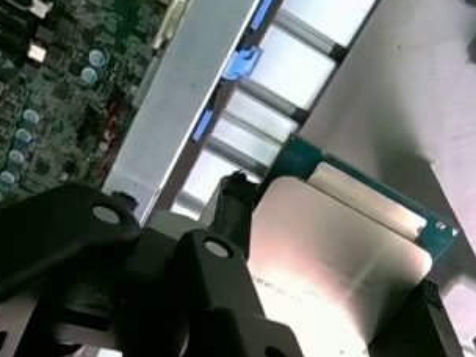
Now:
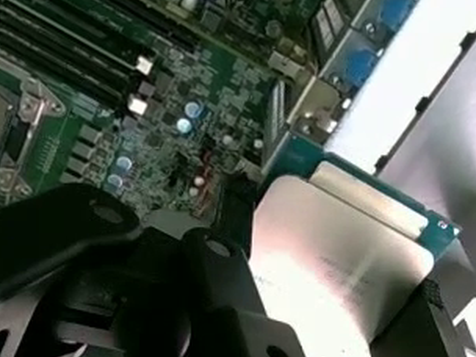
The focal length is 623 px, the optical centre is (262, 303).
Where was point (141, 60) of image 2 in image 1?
[36, 2]
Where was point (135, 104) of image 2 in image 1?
[34, 50]
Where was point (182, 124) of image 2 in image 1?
[86, 73]
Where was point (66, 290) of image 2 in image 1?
on the gripper
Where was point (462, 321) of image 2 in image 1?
hidden
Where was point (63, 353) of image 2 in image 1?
on the gripper
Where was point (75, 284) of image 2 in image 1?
on the gripper
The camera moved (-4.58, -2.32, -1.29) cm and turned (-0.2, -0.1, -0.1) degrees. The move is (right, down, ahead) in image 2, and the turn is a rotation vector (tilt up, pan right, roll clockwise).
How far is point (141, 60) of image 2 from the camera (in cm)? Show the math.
Match in image 1: (36, 2)
Lens distortion: small
Without the rotation = (36, 2) rotated by (0.2, 0.1, 0.1) degrees = (37, -1)
Parallax in x = 37 - 141 = -104 px
Pixels from centre = 37 - 262 = -225 px
Depth = (focal length * move right - pixels from centre * move ahead) / parallax = (623 * (-4.58) - (-225) * (-1.29)) / (-104) = (-2853.34 - 290.25) / (-104) = -3143.59 / (-104) = 30.2 cm
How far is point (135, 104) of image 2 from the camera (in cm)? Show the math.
Match in image 1: (34, 50)
Lens distortion: small
Without the rotation = (34, 50) rotated by (0.2, 0.1, 0.1) degrees = (35, 47)
Parallax in x = 35 - 135 = -100 px
Pixels from centre = 35 - 262 = -227 px
Depth = (focal length * move right - pixels from centre * move ahead) / parallax = (623 * (-4.58) - (-227) * (-1.29)) / (-100) = (-2853.34 - 292.83) / (-100) = -3146.17 / (-100) = 31.5 cm
